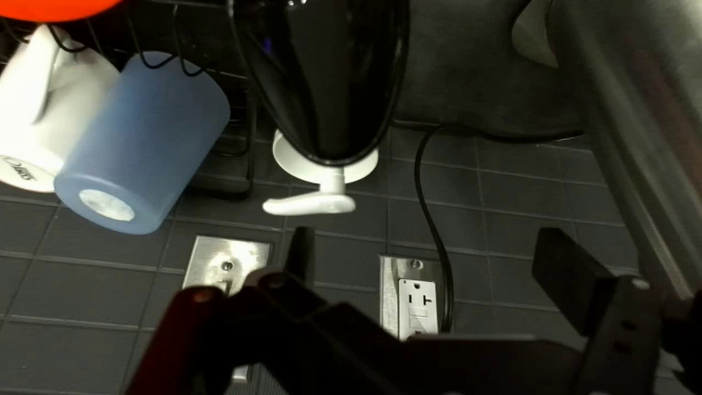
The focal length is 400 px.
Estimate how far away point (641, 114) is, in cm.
22.1
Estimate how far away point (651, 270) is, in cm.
21.0
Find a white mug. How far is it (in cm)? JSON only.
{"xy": [57, 83], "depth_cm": 28.1}
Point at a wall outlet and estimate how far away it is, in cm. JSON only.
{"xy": [418, 291], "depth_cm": 35.9}
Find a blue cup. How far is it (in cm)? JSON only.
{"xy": [140, 151], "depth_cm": 27.4}
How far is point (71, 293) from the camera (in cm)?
31.1
